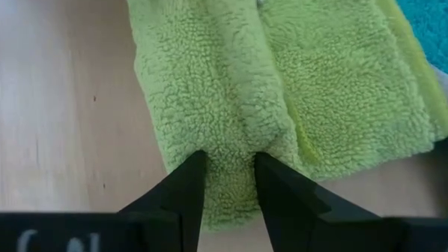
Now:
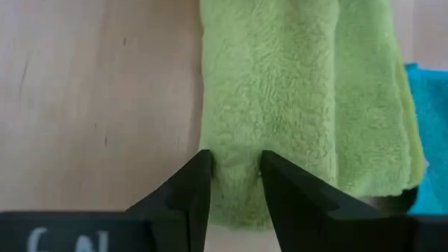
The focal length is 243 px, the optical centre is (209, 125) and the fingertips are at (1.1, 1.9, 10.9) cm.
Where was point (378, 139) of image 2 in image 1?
[374, 87]
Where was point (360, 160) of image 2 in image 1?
[357, 121]
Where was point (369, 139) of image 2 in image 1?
[362, 90]
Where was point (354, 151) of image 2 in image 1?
[347, 111]
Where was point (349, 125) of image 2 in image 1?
[333, 81]
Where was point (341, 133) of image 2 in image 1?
[327, 93]
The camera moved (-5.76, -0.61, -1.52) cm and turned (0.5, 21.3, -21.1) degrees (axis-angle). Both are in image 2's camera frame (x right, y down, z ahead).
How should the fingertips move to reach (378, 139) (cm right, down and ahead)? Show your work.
In image 1: (374, 87)
Lens distortion: small
With the camera's turn undone = (374, 87) rotated by (-0.5, -21.3, 21.1) degrees = (268, 132)
Parallax in x = 268 - 378 = -110 px
Pixels from centre = 268 - 209 = 59 px
Depth = (focal length * move right - pixels from centre * move ahead) / parallax = (243 * (-5.76) - 59 * (-1.52)) / (-110) = (-1399.68 - (-89.68)) / (-110) = -1310 / (-110) = 11.9 cm
Right of the camera = (x - centre x) * depth / focal length = (378 - 209) * 11.9 / 243 = 8.3 cm
Down from the camera = (y - centre y) * depth / focal length = (139 - 125) * 11.9 / 243 = 0.7 cm
From the fingertips = (right, down, depth) - fingertips = (8.3, 0.7, 11.9) - (1.1, 1.9, 10.9) = (7.2, -1.2, 1.0) cm
If I closed now, would that point be between the fingertips? no
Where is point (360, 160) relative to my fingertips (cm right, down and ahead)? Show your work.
In image 1: (357, 121)
Lens distortion: small
With the camera's turn undone = (357, 121) rotated by (-0.5, -21.3, 21.1) degrees = (246, 155)
Parallax in x = 246 - 360 = -114 px
Pixels from centre = 246 - 209 = 37 px
Depth = (focal length * move right - pixels from centre * move ahead) / parallax = (243 * (-5.76) - 37 * (-1.52)) / (-114) = (-1399.68 - (-56.24)) / (-114) = -1343.44 / (-114) = 11.8 cm
Right of the camera = (x - centre x) * depth / focal length = (360 - 209) * 11.8 / 243 = 7.3 cm
Down from the camera = (y - centre y) * depth / focal length = (160 - 125) * 11.8 / 243 = 1.7 cm
From the fingertips = (right, down, depth) - fingertips = (7.3, 1.7, 11.8) - (1.1, 1.9, 10.9) = (6.2, -0.2, 0.9) cm
If I closed now, would that point be between the fingertips? no
